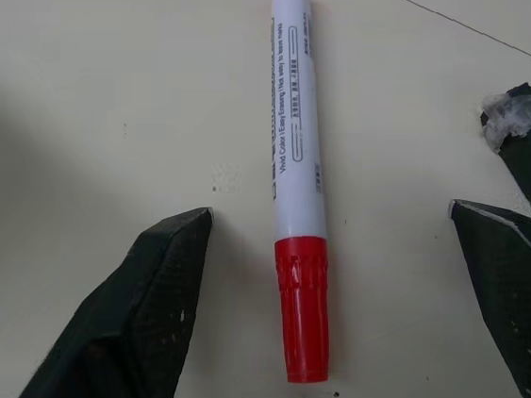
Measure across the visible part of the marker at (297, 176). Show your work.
True size ≈ 1.4 cm
Opposite edges: (273, 177), (322, 175)
Apparent size = sqrt((322 - 273)^2 + (177 - 175)^2) = 49 px
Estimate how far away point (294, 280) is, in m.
0.091
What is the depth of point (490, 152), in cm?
11.9
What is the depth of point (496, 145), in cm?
11.7
